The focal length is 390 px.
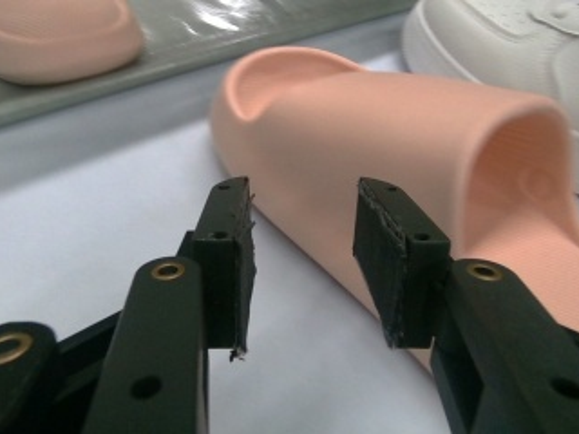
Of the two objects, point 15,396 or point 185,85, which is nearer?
point 15,396

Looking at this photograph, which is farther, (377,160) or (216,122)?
(216,122)

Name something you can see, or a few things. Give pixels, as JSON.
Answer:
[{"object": "pink slide sandal", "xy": [402, 181]}]

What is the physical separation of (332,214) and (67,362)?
10.3cm

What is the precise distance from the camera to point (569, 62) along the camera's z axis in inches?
8.32

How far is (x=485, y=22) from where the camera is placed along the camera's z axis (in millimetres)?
235

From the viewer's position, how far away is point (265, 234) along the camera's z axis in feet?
0.592

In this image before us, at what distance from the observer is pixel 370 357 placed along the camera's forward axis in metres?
0.155

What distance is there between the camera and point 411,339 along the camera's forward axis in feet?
0.276

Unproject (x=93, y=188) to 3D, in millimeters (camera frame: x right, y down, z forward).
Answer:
(-90, -13, 178)

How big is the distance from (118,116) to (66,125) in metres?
0.026

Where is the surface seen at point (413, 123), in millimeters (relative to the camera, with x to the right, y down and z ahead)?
(39, -29, 124)

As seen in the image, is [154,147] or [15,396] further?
[154,147]

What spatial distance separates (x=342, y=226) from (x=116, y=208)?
0.101m

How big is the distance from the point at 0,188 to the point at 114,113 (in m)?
0.069

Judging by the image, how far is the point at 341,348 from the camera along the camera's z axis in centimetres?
15.5

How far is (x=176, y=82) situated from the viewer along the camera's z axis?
0.235 metres

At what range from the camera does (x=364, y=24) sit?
323 mm
